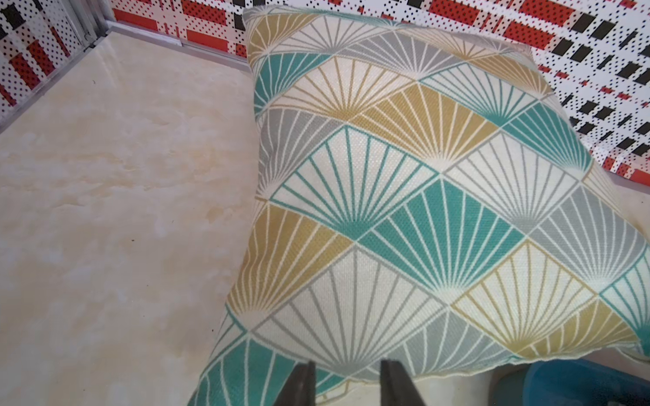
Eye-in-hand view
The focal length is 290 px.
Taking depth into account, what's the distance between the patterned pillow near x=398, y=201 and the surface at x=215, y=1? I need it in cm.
roughly 44.9 cm
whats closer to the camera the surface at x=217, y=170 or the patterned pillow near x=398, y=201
Pretty sure it's the patterned pillow near x=398, y=201.
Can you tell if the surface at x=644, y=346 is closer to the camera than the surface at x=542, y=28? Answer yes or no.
Yes
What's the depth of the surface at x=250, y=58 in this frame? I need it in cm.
It's about 33.8 cm away.
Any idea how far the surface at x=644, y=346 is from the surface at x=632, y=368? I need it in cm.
They're about 14.5 cm apart.
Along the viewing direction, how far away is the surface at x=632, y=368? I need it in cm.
Its depth is about 31.6 cm.
